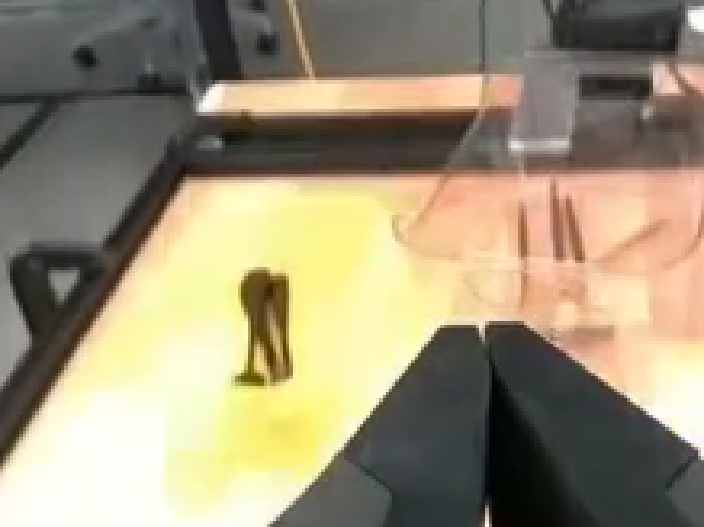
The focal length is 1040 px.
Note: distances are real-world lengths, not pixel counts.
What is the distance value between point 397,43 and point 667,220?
8.105 feet

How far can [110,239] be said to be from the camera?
796 mm

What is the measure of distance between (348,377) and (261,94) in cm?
41.4

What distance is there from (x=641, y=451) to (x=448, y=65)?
2.942 metres

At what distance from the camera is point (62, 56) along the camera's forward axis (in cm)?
340.5

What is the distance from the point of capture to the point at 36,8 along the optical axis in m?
3.716

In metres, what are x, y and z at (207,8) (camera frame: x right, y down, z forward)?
(-0.355, -0.629, 2.526)

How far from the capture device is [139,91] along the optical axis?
3.133 m

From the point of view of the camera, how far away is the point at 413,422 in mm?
81

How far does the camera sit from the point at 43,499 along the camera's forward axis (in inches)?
24.16

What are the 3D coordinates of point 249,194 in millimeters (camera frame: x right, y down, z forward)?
(-84, -58, 853)

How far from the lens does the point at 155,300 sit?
2.464ft

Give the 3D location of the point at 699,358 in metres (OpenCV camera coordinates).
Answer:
(0.207, 0.056, 0.621)

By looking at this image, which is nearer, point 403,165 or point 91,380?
point 91,380

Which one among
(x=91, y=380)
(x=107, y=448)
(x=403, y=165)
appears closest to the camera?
(x=107, y=448)

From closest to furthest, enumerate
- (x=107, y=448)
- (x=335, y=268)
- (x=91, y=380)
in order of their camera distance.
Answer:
(x=107, y=448) → (x=91, y=380) → (x=335, y=268)

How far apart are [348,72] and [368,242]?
2.292m

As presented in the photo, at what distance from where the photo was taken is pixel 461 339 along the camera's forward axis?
0.331 feet

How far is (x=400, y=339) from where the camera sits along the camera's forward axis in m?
0.678

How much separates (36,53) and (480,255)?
3.040 metres

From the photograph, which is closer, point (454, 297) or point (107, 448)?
point (107, 448)

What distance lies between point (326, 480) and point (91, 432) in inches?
23.95
